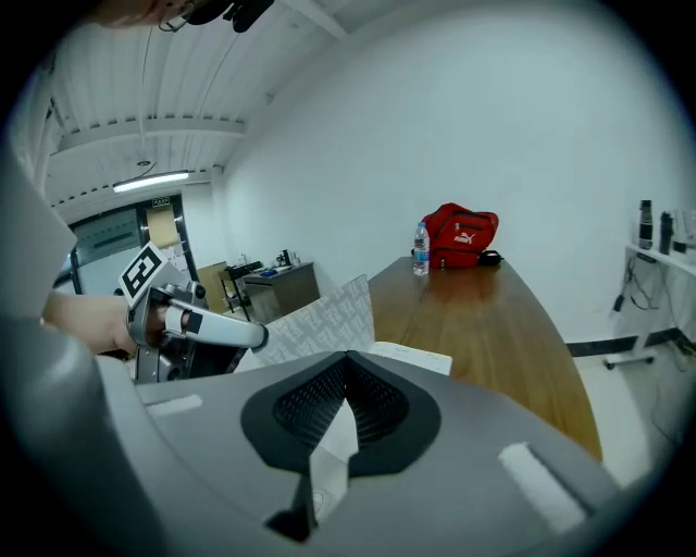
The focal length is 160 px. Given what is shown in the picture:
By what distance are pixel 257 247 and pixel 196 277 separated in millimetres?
1801

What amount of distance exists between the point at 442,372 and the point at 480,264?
2.044 feet

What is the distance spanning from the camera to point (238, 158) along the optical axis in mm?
1912

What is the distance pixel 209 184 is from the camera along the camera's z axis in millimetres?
2532

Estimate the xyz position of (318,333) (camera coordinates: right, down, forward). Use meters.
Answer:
(-0.040, 0.077, 0.204)

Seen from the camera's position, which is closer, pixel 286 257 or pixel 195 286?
pixel 195 286

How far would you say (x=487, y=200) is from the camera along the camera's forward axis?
66.4 cm

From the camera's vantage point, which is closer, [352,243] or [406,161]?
[406,161]

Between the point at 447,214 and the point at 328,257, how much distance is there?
0.980 m

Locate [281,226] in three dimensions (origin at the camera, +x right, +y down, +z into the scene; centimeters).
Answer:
(-74.0, -51.6, 169.2)

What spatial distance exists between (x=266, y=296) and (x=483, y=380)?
1.573 meters

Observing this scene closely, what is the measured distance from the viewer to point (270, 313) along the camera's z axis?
1.523 m

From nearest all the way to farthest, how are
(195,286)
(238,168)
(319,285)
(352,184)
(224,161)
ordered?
(195,286) < (352,184) < (319,285) < (238,168) < (224,161)

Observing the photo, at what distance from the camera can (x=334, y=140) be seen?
104.9 cm

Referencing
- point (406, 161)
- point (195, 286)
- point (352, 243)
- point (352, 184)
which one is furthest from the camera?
point (352, 243)

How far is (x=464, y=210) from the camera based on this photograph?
655mm

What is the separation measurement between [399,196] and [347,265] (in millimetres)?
658

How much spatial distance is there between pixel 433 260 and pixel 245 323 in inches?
28.76

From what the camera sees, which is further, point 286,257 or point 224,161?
point 224,161

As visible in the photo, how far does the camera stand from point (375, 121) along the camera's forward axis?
0.836 meters

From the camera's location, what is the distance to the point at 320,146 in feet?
3.702

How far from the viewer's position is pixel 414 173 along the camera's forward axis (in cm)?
83.8

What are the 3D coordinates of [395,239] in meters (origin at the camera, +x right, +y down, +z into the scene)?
(0.304, -0.222, 1.039)
